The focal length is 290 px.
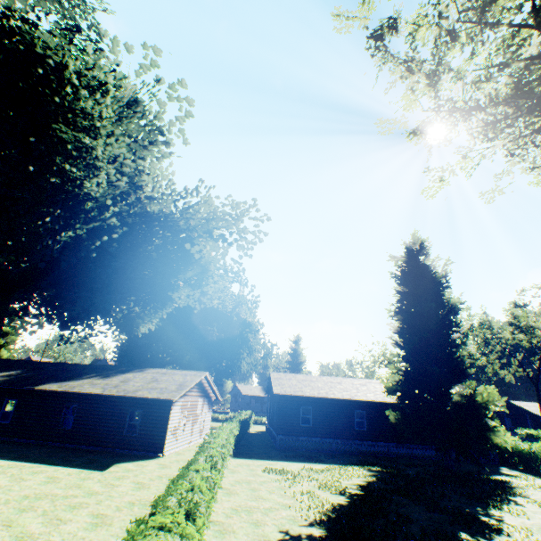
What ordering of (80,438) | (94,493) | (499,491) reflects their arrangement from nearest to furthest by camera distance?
1. (94,493)
2. (499,491)
3. (80,438)

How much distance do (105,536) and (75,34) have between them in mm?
22469

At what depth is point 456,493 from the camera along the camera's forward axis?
1564cm

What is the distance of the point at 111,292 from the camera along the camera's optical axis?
22.0 m

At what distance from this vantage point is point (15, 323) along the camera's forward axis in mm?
23319

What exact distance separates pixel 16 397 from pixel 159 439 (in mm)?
11971

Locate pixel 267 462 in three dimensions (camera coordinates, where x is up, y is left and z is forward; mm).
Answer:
(-13309, 207, 19582)

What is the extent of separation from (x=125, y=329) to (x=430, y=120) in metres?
23.2

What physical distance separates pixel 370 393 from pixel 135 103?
99.0 feet

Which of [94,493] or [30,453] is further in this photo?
[30,453]

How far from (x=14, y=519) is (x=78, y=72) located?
1736 centimetres

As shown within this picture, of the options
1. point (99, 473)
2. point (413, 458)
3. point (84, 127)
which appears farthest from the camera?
point (413, 458)

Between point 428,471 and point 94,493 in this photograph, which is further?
point 428,471

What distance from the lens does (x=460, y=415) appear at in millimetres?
20413

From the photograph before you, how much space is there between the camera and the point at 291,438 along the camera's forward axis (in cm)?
2514

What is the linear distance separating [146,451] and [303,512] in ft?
40.6

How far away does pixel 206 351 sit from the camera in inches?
1746

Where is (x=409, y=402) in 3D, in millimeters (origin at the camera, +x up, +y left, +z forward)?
(-11233, -11786, 24250)

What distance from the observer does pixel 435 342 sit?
78.9 ft

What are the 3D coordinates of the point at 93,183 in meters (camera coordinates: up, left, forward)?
(3.78, 7.71, 12.33)

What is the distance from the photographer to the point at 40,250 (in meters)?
18.5

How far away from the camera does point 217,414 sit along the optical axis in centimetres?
4519
